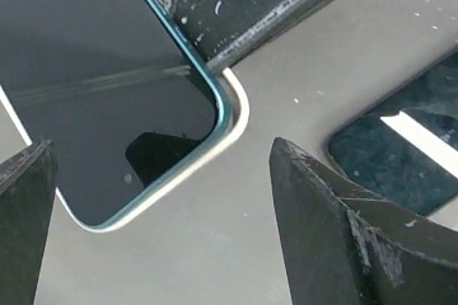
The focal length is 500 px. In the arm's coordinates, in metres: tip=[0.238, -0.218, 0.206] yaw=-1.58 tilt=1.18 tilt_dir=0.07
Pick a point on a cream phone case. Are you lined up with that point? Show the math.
Cream phone case: pixel (235, 123)
Spot straight below the gripper: (166, 157)
Error right in the picture: about 0.022 m
Error up in the picture: about 0.010 m
Picture right, in the arm's axes = (cos(yaw), sin(yaw)) = (cos(-1.58), sin(-1.58)) = (-0.009, -1.000)
Picture up, in the arm's axes = (-sin(yaw), cos(yaw)) = (1.000, -0.009)
Move = error right * picture right + error up * picture up = 0.022 * (-0.009, -1.000) + 0.010 * (1.000, -0.009) = (0.010, -0.022) m
New position = tip + move = (0.238, -0.218) + (0.010, -0.022) = (0.248, -0.240) m
Length of the move = sqrt(0.010^2 + (-0.022)^2) = 0.024 m
Lined up (within 0.02 m)? 0.024 >= 0.02, so no
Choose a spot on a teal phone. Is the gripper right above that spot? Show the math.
Teal phone: pixel (75, 40)
Spot straight below the gripper: (166, 157)
Error right in the picture: about -0.032 m
Error up in the picture: about 0.044 m
Picture right, in the arm's axes = (cos(yaw), sin(yaw)) = (cos(-1.58), sin(-1.58)) = (-0.009, -1.000)
Picture up, in the arm's axes = (-sin(yaw), cos(yaw)) = (1.000, -0.009)
Move = error right * picture right + error up * picture up = -0.032 * (-0.009, -1.000) + 0.044 * (1.000, -0.009) = (0.044, 0.032) m
New position = tip + move = (0.238, -0.218) + (0.044, 0.032) = (0.282, -0.186) m
Length of the move = sqrt(0.044^2 + 0.032^2) = 0.054 m
Lined up (within 0.02 m)? 0.054 >= 0.02, so no
